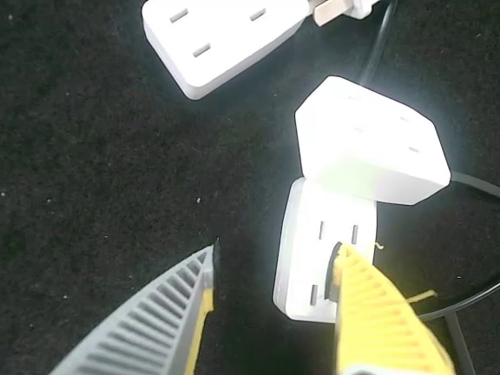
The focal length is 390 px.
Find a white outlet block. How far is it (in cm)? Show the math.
Location: (321, 217)
Opposite edges: (316, 321), (335, 192)
Span in the image = √((335 - 316)² + (321 - 192)²) = 130 px
Physical span ≈ 4.4 cm
Depth = focal length × physical span / span in the image = 390 × 4.4 / 130 = 13.2 cm
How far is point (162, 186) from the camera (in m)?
0.144
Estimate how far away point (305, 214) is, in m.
0.133
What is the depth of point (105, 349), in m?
0.085
